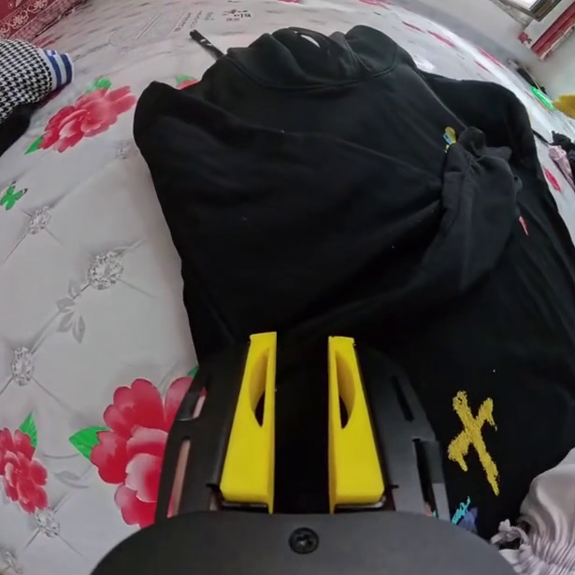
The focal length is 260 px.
The camera's distance to point (249,213) comes out to 0.213 m.
Point (525,310) lies at roughly 0.245 m from the camera.
The 3D distance between point (250,310) and point (152,366) comes to 0.092 m.
The depth of point (525,181) is 0.359 m.
